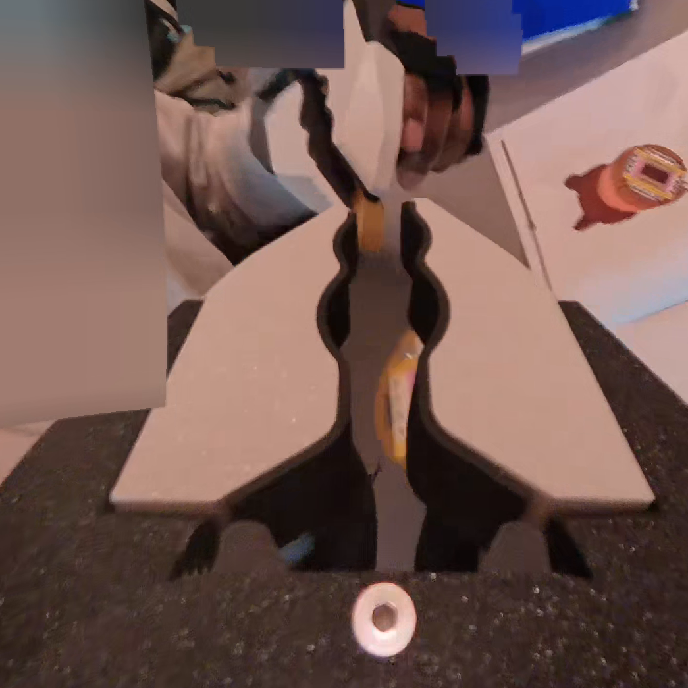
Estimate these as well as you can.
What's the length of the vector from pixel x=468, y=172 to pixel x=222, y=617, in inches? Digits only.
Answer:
14.7
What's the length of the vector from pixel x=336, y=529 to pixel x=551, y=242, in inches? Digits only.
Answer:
8.1
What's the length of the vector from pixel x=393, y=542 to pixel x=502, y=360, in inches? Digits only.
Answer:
9.1
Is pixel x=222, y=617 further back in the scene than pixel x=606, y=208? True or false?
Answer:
false
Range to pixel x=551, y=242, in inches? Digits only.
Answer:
12.1
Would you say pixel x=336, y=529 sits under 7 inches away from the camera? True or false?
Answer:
false
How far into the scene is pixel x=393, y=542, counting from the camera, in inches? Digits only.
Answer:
11.5
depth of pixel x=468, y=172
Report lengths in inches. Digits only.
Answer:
14.9
